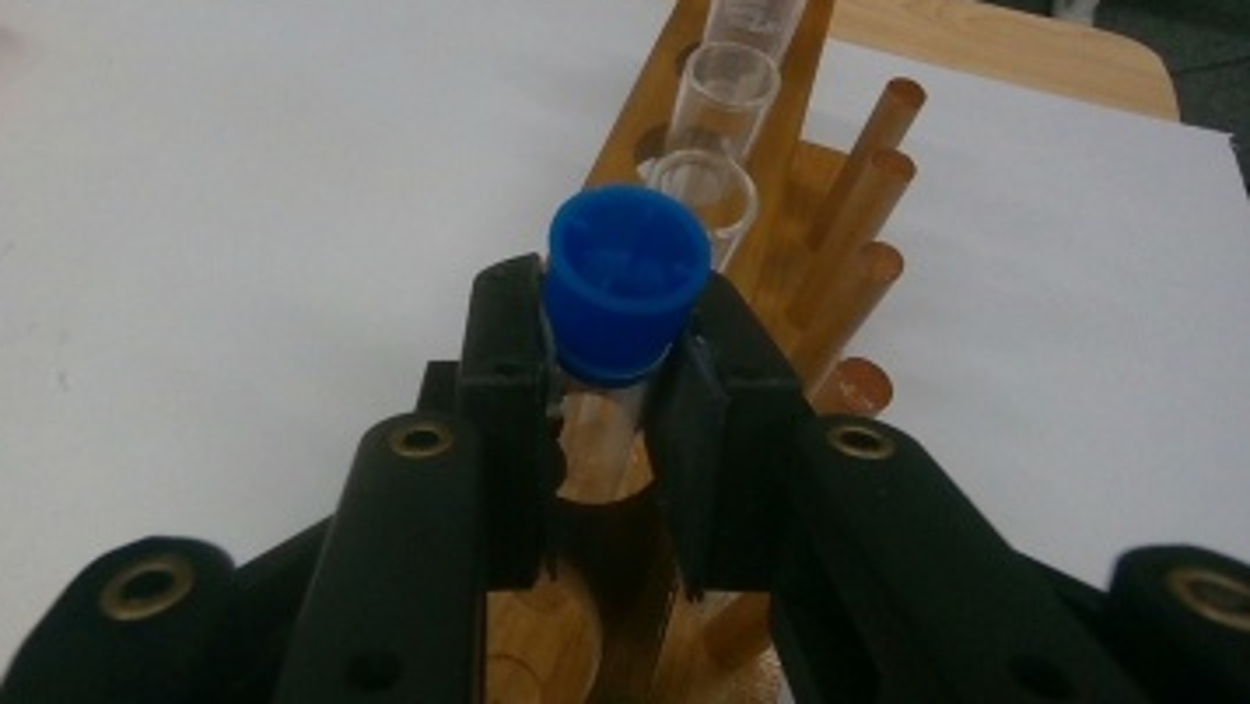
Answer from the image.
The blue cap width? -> ~15 mm
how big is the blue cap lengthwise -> ~22 mm
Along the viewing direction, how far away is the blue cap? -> ~85 mm
